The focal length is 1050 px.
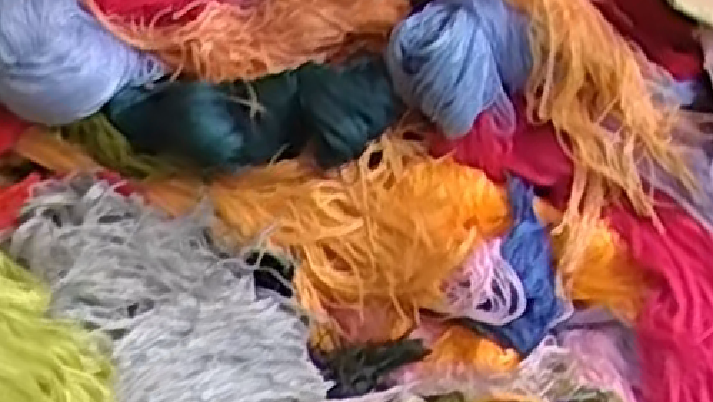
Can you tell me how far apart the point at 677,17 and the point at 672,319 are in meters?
0.227

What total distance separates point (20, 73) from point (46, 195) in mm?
94

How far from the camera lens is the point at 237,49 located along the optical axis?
0.758 m

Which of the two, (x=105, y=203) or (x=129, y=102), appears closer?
(x=105, y=203)

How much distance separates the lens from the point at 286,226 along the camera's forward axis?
2.356 feet

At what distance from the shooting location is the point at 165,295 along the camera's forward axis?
0.621m

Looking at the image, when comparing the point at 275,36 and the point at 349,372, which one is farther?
the point at 275,36

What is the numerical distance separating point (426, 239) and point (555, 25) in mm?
169

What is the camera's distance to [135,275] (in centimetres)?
61.6

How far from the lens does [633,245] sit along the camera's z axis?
2.330 ft

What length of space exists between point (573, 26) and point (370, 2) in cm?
14.7

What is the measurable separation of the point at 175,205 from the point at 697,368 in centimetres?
35.8

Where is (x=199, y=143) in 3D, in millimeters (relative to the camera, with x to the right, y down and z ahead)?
(-105, -38, 703)

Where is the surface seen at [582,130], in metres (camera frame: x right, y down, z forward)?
(0.156, -0.048, 0.724)

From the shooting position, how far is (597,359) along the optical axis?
683 millimetres

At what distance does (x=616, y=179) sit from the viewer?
726mm

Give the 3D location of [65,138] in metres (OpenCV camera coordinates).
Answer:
(-0.207, -0.045, 0.752)

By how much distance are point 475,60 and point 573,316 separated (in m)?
0.188

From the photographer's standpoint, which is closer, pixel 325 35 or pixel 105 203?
pixel 105 203

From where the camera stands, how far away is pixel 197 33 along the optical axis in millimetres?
758

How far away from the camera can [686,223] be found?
2.342ft
